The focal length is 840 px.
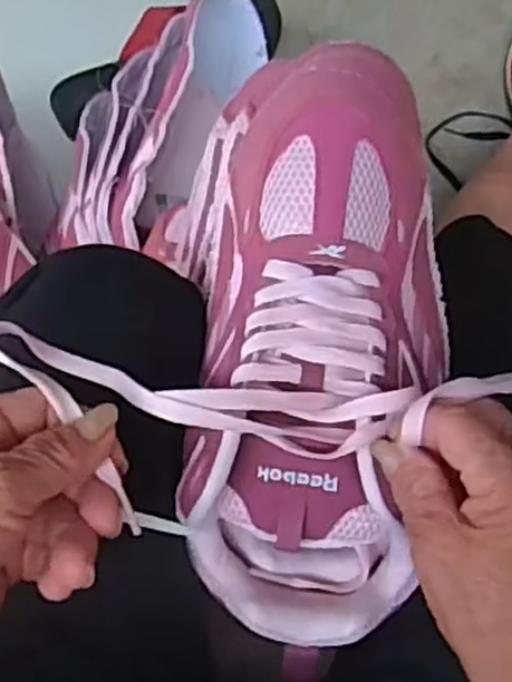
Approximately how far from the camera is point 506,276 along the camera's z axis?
555mm

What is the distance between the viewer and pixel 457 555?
300 mm

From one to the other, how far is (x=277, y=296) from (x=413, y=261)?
0.245 ft

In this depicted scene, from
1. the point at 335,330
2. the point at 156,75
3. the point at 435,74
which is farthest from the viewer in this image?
the point at 435,74

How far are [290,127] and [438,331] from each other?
123 millimetres

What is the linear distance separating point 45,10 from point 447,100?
0.411 meters

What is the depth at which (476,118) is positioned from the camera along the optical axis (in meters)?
0.821

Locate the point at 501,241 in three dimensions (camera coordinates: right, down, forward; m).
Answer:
(0.193, -0.078, 0.649)

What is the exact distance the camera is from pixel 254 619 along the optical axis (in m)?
0.362

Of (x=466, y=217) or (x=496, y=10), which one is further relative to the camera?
(x=496, y=10)

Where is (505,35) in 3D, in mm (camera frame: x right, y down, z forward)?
(251, -307, 832)

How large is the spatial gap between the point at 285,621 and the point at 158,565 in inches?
2.39

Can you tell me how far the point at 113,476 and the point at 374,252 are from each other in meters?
0.150

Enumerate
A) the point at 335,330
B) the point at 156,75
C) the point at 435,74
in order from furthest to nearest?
the point at 435,74 → the point at 156,75 → the point at 335,330

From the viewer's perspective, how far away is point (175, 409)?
335mm

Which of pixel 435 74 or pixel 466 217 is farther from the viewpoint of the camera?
pixel 435 74

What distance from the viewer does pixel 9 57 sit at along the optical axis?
0.868 m

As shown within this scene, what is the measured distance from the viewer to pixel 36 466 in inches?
11.51

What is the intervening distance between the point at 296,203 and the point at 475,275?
0.237 metres

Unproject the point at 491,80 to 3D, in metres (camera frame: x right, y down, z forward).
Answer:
(0.234, -0.258, 0.824)

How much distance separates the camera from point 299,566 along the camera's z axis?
39.1 cm

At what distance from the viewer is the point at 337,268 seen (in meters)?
0.369
